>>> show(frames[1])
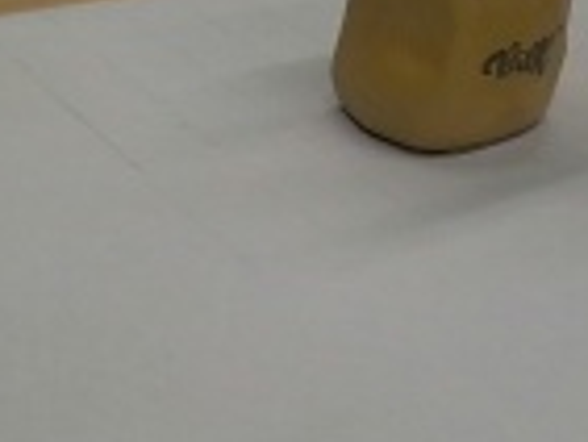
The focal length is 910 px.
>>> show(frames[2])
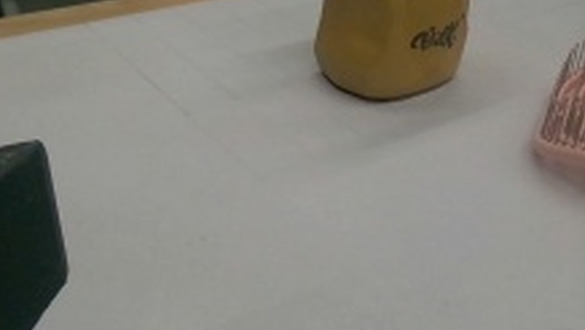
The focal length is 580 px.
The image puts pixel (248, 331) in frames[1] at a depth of 22.9 cm.
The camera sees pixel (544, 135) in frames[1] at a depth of 33.5 cm.
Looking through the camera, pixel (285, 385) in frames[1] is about 21.2 cm away.
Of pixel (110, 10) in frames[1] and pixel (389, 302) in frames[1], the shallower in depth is pixel (389, 302) in frames[1].
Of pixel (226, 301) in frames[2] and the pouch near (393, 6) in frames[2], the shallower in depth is pixel (226, 301) in frames[2].
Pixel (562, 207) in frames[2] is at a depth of 23.5 cm.
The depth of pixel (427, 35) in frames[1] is 29.9 cm.
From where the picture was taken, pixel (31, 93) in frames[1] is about 34.5 cm away.
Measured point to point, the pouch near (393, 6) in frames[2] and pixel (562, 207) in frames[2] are 12.5 cm apart.
